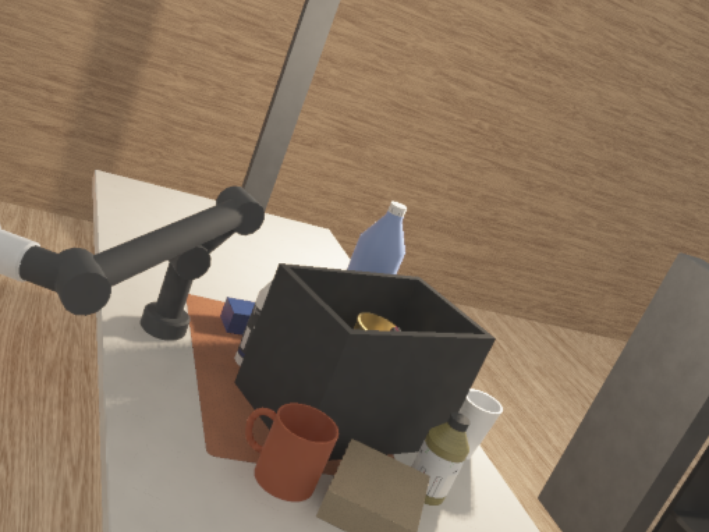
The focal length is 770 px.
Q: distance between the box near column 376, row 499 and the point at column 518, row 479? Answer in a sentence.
The 3D distance between the box near column 376, row 499 and the point at column 518, row 479 comes to 6.4ft.
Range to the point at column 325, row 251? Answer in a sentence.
The picture puts the point at column 325, row 251 at a depth of 6.5ft.
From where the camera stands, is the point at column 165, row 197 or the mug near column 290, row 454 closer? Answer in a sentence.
Of the point at column 165, row 197 and the mug near column 290, row 454, the one in front from the camera's view is the mug near column 290, row 454.
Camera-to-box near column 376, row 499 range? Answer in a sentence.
The camera depth at the box near column 376, row 499 is 3.3ft.
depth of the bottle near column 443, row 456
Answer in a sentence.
The bottle near column 443, row 456 has a depth from the camera of 3.6ft.
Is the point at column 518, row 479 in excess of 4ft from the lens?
Yes.
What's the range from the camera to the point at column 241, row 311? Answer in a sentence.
The camera is separated from the point at column 241, row 311 by 4.5ft.
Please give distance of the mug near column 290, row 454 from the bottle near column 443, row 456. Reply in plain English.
Straight-line distance, the mug near column 290, row 454 to the bottle near column 443, row 456: 0.8ft.
